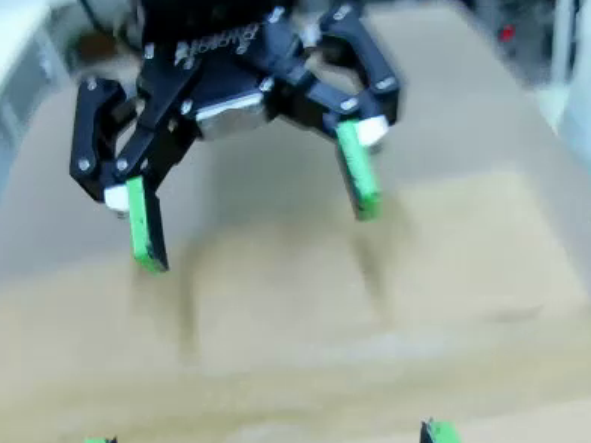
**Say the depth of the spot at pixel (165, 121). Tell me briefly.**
Looking through the camera, the spot at pixel (165, 121) is about 26 cm away.

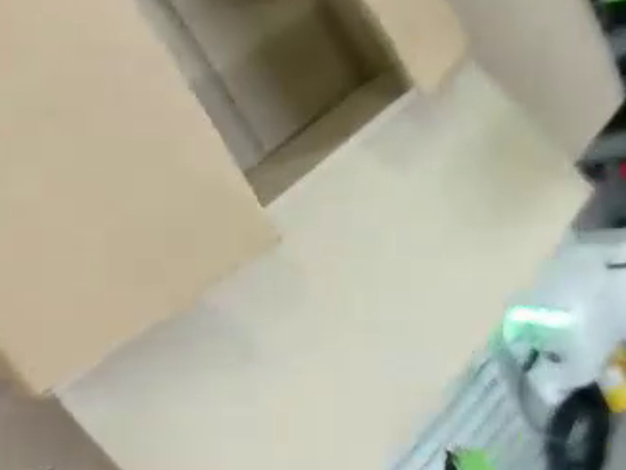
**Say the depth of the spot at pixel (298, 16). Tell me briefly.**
Looking through the camera, the spot at pixel (298, 16) is about 50 cm away.

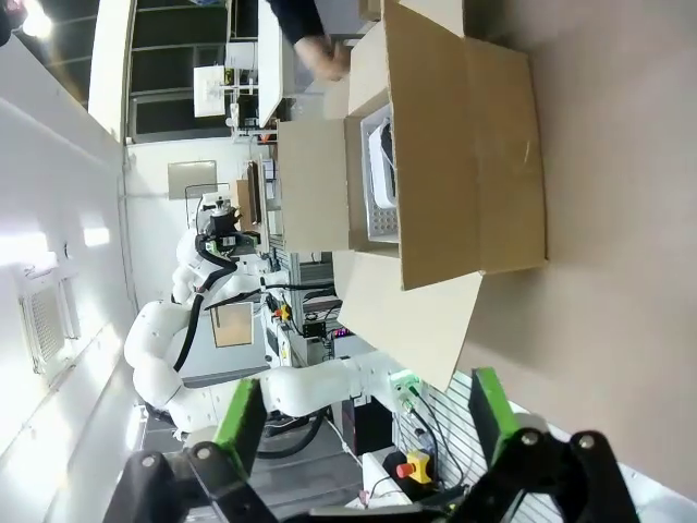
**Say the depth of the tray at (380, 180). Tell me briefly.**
Looking through the camera, the tray at (380, 180) is about 60 cm away.

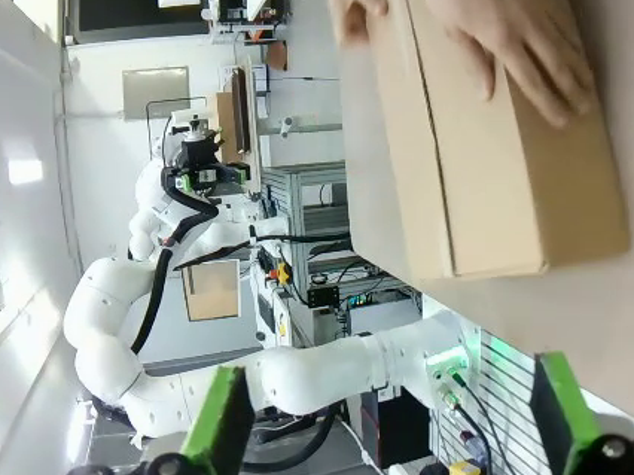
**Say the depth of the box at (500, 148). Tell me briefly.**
Looking through the camera, the box at (500, 148) is about 41 cm away.

